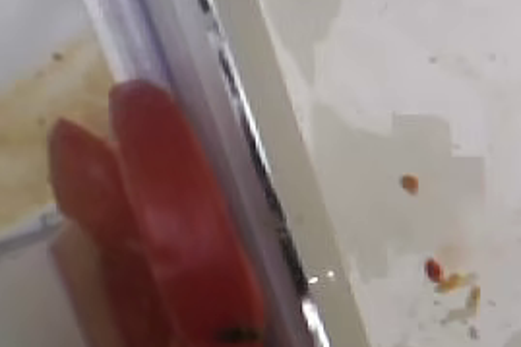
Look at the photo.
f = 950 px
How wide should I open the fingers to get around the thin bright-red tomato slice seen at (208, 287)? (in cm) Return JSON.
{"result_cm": 1.4}
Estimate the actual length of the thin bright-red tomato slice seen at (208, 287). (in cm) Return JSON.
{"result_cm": 4.5}
